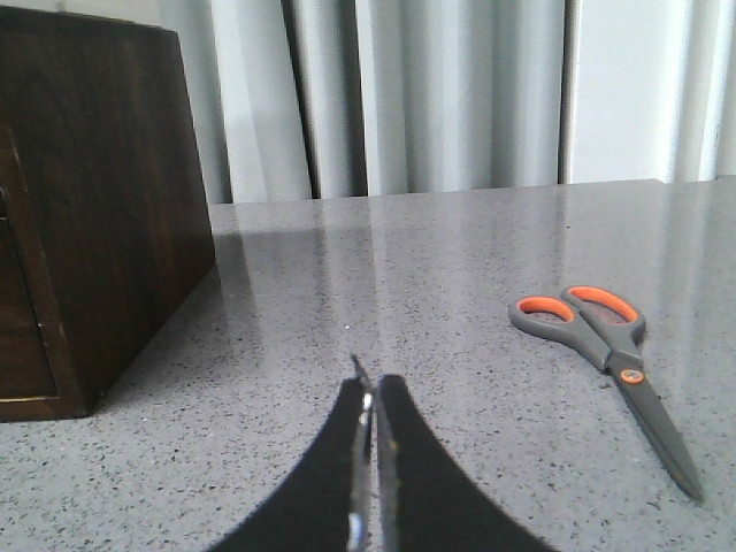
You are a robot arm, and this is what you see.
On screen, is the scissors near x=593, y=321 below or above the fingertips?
The scissors near x=593, y=321 appears above the fingertips in the photo.
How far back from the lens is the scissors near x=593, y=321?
14 in or so.
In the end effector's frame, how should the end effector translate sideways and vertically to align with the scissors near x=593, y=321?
The sideways and vertical offset from the gripper's axis to the scissors near x=593, y=321 is 6 in right and 3 in down.
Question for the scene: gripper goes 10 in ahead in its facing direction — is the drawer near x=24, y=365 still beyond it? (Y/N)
N.
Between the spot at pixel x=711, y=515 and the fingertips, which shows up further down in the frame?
The spot at pixel x=711, y=515 is further down in the frame.
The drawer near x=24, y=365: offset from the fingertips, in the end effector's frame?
In the end effector's own frame, reaching the drawer near x=24, y=365 takes a move of 7 in left, 3 in down and 6 in forward.
